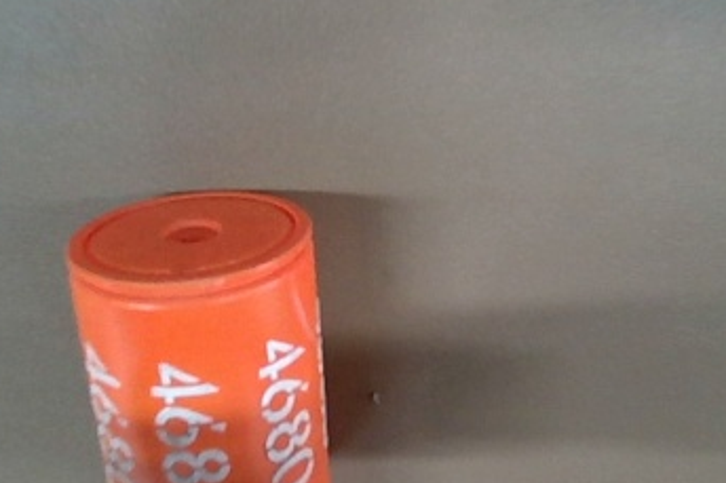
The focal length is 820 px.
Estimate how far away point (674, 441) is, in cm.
18.7
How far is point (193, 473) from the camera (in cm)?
14.9
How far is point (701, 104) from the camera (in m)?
0.160
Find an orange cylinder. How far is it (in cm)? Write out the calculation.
Pixel: (201, 416)
Opposite edges: (97, 426), (326, 405)
Apparent size = sqrt((326 - 97)^2 + (426 - 405)^2) = 230 px
True size ≈ 4.4 cm
Distance from the camera = focal length * true size / apparent size = 820 * 4.4 / 230 = 15.7 cm
